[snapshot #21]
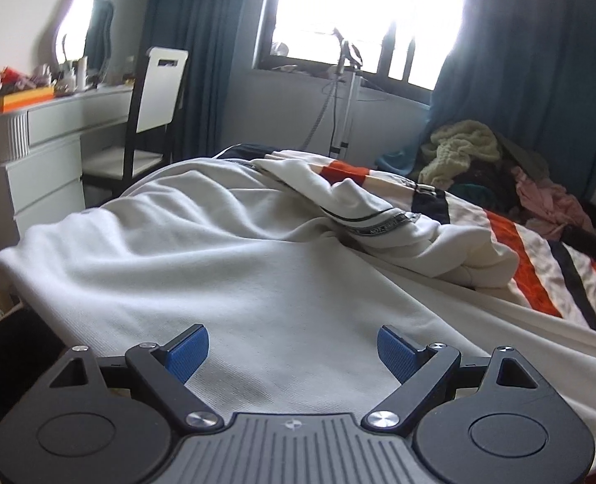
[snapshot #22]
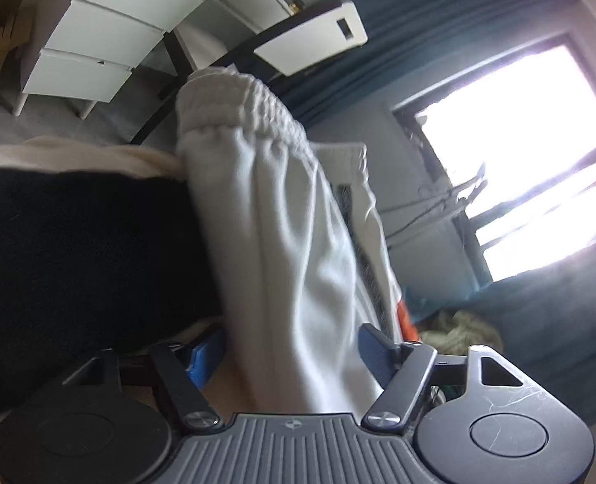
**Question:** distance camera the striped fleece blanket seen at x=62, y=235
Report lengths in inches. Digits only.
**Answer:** 3.8

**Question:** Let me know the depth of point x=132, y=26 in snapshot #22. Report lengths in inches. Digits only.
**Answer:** 24.8

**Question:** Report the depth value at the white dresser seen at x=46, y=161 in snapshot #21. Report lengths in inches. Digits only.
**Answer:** 30.7

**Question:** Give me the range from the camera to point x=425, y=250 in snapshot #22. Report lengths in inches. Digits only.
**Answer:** 59.5

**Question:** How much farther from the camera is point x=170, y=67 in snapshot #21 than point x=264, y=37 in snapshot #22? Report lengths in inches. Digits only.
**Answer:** 11.4

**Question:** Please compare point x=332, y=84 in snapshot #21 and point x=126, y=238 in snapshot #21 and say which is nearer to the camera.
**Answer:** point x=126, y=238 in snapshot #21

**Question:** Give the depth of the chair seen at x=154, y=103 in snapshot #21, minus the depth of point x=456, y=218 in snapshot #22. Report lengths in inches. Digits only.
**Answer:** -14.9

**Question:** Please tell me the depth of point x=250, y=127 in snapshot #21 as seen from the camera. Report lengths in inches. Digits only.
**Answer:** 70.1

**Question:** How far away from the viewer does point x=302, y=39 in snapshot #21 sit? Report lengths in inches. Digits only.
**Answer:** 63.7

